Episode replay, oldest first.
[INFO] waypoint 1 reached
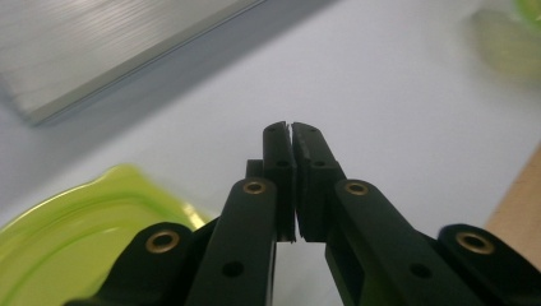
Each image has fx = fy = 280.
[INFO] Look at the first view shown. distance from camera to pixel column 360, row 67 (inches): 9.1
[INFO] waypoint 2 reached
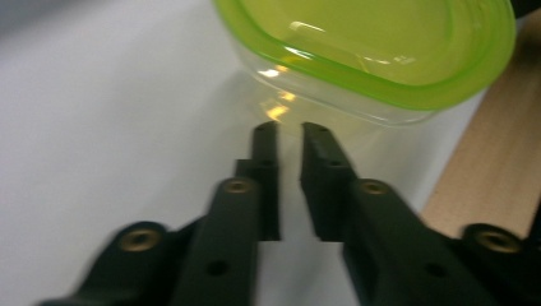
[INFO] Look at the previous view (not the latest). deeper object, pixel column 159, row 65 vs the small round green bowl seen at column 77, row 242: pixel column 159, row 65
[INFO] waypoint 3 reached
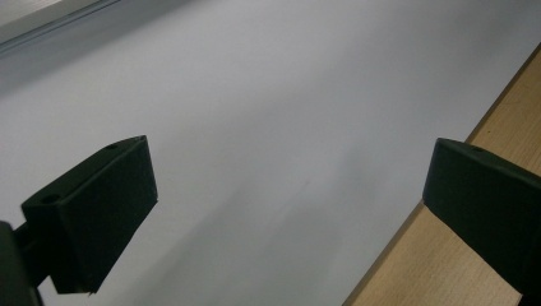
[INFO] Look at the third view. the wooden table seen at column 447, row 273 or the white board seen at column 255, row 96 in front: wooden table
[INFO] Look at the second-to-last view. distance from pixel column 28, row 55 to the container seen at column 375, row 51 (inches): 7.3
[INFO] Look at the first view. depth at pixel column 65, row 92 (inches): 7.2
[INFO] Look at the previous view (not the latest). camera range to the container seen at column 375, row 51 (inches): 6.6
